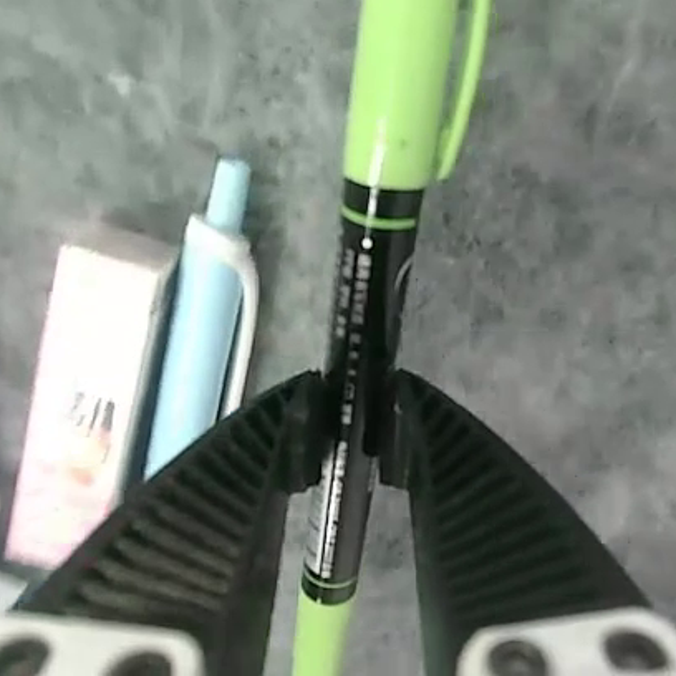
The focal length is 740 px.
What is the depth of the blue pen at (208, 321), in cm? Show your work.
Physical span ≈ 1.4 cm
Edge pixels: (172, 315), (254, 329)
Span in pixels = √((254 - 172)² + (329 - 315)²) = 83 px
Depth = focal length · physical span / span in pixels = 740 · 1.4 / 83 = 12.5 cm
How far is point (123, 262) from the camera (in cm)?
11.3
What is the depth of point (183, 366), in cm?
12.3
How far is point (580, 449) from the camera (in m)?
0.142
